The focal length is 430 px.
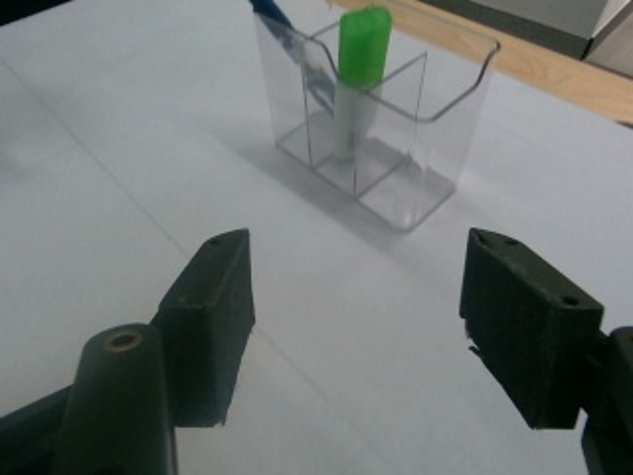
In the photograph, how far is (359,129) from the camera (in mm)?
233

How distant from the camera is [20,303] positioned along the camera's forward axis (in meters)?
0.250

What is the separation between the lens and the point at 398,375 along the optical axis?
0.701ft

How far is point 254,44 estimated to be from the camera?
16.36 inches

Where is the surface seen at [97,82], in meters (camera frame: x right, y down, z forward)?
(-0.198, -0.141, 0.388)

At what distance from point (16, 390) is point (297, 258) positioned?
0.529 ft

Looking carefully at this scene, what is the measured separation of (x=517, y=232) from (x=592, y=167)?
0.087 m

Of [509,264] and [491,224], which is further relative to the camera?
[491,224]

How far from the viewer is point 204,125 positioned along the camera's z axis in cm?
34.2

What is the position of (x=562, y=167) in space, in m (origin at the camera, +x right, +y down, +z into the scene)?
(0.170, -0.049, 0.294)

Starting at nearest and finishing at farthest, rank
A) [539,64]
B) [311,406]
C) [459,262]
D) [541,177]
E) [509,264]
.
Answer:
[509,264], [311,406], [459,262], [541,177], [539,64]

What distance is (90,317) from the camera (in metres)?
0.243

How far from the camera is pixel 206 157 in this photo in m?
0.319

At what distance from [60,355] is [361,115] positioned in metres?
0.204

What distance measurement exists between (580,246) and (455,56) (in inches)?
5.27

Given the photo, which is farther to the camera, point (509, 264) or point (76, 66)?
point (76, 66)

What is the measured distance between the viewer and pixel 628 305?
229 mm

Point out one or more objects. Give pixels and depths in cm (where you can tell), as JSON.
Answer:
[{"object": "clear plastic organizer", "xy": [469, 84]}, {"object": "blue pen", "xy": [283, 22], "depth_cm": 24.9}, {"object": "green-capped marker", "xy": [361, 60], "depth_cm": 21.1}]
